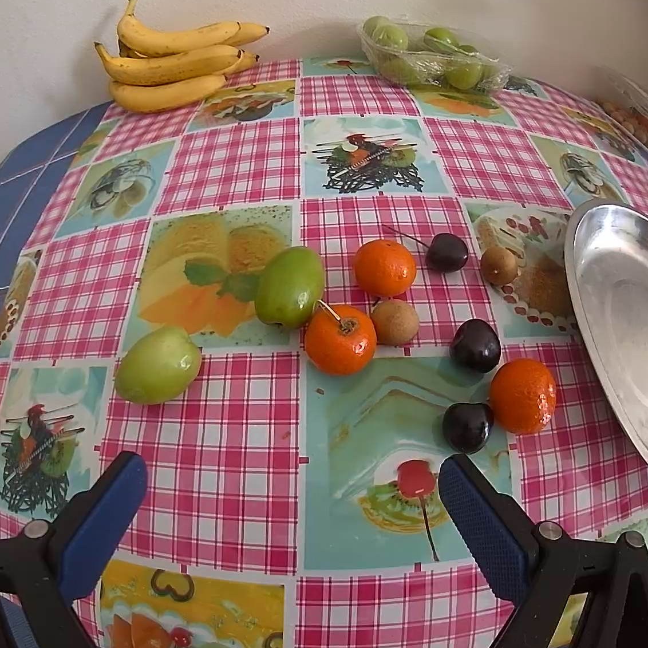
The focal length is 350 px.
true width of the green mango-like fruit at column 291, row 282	3.5 centimeters
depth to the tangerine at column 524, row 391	14.4 centimeters
